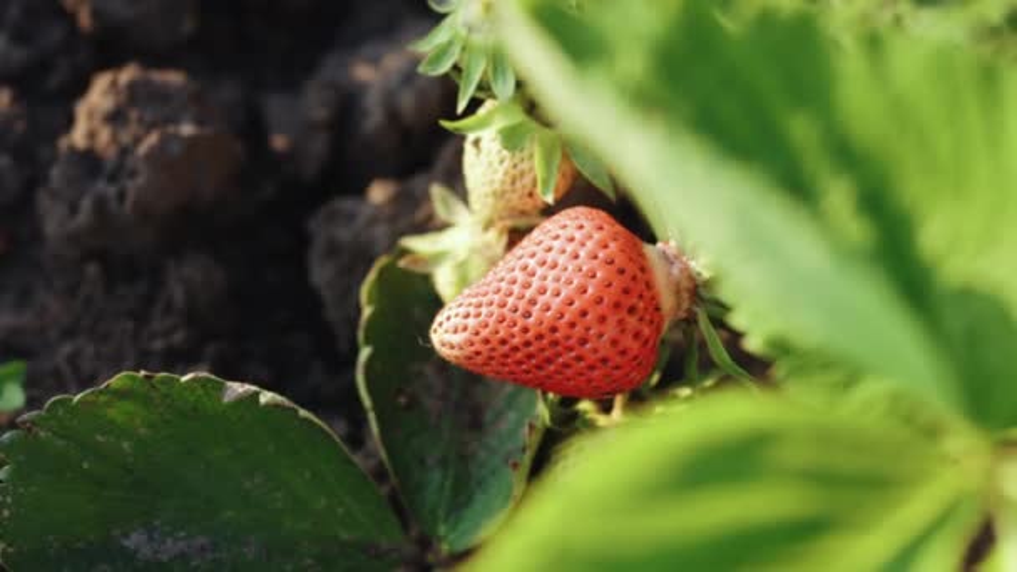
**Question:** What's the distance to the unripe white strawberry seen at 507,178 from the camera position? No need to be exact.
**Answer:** about 29 centimetres

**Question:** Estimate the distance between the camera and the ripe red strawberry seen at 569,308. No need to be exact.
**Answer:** about 27 centimetres

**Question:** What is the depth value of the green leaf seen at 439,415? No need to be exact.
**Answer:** about 31 centimetres

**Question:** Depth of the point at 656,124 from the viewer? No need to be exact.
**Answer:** about 18 centimetres

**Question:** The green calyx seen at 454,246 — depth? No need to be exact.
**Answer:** about 30 centimetres

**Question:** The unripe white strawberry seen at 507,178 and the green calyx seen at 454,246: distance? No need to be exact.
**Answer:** about 2 centimetres

